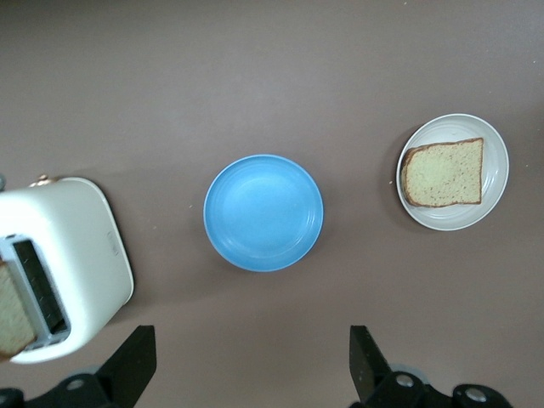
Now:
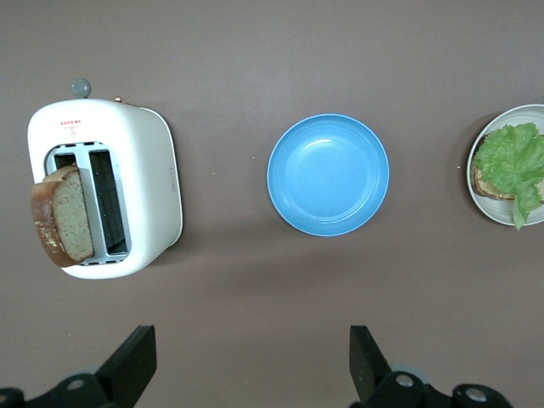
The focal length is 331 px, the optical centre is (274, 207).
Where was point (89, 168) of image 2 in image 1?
[15, 259]
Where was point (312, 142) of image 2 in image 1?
[243, 183]
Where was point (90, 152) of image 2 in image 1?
[13, 244]
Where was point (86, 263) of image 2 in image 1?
[30, 347]
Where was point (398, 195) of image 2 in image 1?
[336, 218]
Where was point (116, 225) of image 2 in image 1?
[58, 303]
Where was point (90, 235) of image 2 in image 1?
[29, 321]
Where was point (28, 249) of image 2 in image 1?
out of view
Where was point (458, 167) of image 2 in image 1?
[390, 182]
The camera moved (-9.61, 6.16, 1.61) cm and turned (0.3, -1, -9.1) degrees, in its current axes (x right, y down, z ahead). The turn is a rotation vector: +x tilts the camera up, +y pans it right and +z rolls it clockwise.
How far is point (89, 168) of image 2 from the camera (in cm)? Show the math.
Match in image 1: (15, 259)
Lens distortion: small
Without the rotation = (15, 259) rotated by (-0.3, 1, 9.1) degrees = (19, 219)
Disparity in x = 19 - 89 = -70 px
Pixels from centre = 19 - 274 = -255 px
Depth = (focal length * move right - pixels from centre * move ahead) / disparity = (331 * (-9.61) - (-255) * 1.61) / (-70) = (-3180.91 - (-410.55)) / (-70) = -2770.36 / (-70) = 39.6 cm
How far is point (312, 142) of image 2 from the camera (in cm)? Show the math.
Match in image 1: (243, 183)
Lens distortion: small
Without the rotation = (243, 183) rotated by (-0.3, 1, 9.1) degrees = (253, 181)
Disparity in x = 253 - 312 = -59 px
Pixels from centre = 253 - 274 = -21 px
Depth = (focal length * move right - pixels from centre * move ahead) / disparity = (331 * (-9.61) - (-21) * 1.61) / (-59) = (-3180.91 - (-33.81)) / (-59) = -3147.1 / (-59) = 53.3 cm
